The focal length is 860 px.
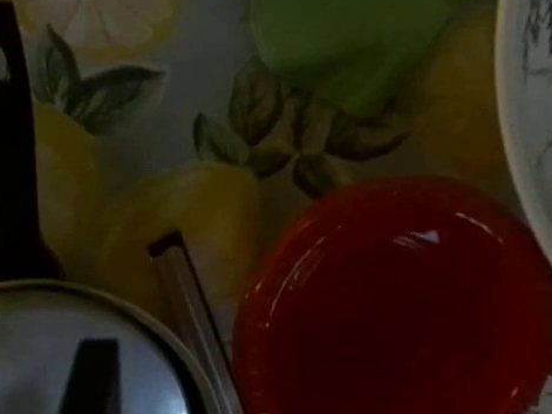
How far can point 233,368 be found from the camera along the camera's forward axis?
41.2cm

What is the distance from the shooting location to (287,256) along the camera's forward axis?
1.200 feet

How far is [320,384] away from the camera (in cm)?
40.3

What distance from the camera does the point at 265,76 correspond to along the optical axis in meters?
0.392

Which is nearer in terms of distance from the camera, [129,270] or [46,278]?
[46,278]

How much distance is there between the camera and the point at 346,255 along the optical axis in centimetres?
39.6

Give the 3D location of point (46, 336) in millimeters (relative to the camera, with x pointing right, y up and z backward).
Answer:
(-90, -51, -328)

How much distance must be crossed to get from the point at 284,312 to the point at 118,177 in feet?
0.316

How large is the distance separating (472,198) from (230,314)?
12.4cm

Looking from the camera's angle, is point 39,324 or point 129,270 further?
point 129,270

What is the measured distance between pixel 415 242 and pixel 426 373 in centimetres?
7.1

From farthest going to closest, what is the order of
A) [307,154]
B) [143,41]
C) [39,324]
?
1. [307,154]
2. [143,41]
3. [39,324]

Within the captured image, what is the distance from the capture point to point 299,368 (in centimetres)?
39.5

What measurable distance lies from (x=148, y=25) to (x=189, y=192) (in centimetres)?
7.7

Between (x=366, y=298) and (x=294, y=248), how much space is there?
67mm

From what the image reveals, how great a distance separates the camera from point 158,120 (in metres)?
0.386

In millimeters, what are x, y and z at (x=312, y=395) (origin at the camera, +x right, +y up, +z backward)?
(16, -88, -398)

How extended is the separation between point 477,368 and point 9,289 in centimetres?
22.1

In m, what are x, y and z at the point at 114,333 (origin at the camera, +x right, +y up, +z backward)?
(-0.066, -0.051, -0.342)

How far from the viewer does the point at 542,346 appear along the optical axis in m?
0.400

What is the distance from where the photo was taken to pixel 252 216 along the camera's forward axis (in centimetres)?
40.5

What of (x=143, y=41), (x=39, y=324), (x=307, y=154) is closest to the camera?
(x=39, y=324)
